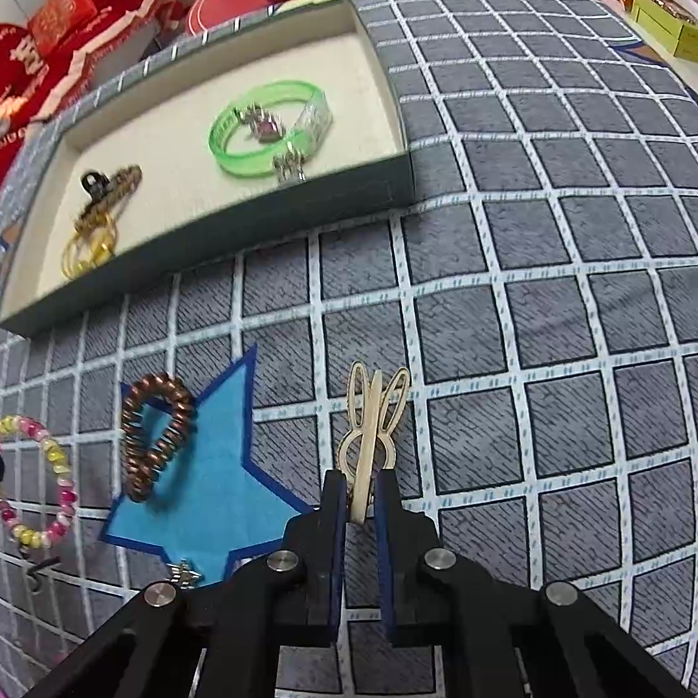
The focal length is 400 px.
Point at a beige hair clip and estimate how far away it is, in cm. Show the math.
Position in the image: (372, 425)
Edges: (354, 521), (381, 371)
Span in pixels = sqrt((381 - 354)^2 + (521 - 371)^2) = 152 px
True span ≈ 5.2 cm
Depth = focal length * true span / span in pixels = 400 * 5.2 / 152 = 13.7 cm
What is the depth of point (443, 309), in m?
0.157
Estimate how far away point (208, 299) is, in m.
0.185
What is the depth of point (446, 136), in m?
0.176
